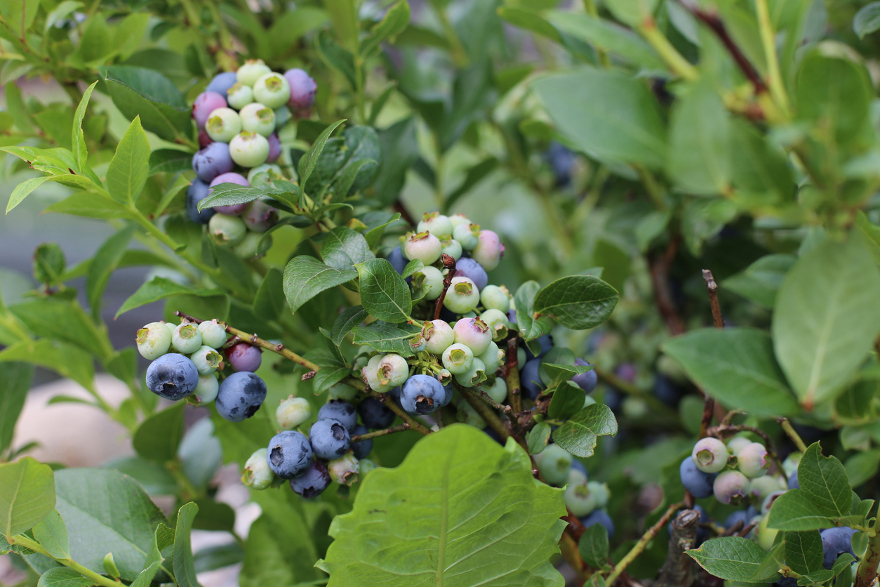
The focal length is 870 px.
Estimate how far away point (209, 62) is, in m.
0.357
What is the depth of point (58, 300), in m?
0.374
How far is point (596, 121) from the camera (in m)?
0.213
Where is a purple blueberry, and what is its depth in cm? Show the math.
Pixel: (172, 377)
Opposite edges: (147, 376), (198, 377)
Apparent size = sqrt((198 - 147)^2 + (377 - 376)^2) = 51 px
Real size: about 1.4 cm
Depth = focal length * real size / apparent size = 870 * 1.4 / 51 = 23.9 cm
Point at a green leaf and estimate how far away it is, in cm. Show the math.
Pixel: (606, 115)
Opposite edges: (536, 80), (664, 147)
Apparent size = sqrt((664 - 536)^2 + (147 - 80)^2) = 144 px
Real size: about 3.5 cm
Depth = focal length * real size / apparent size = 870 * 3.5 / 144 = 21.1 cm
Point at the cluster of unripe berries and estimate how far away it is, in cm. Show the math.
Pixel: (243, 145)
Opposite edges: (218, 243), (262, 62)
Apparent size = sqrt((262 - 218)^2 + (243 - 62)^2) = 186 px
Real size: about 6.2 cm
Depth = focal length * real size / apparent size = 870 * 6.2 / 186 = 29.0 cm
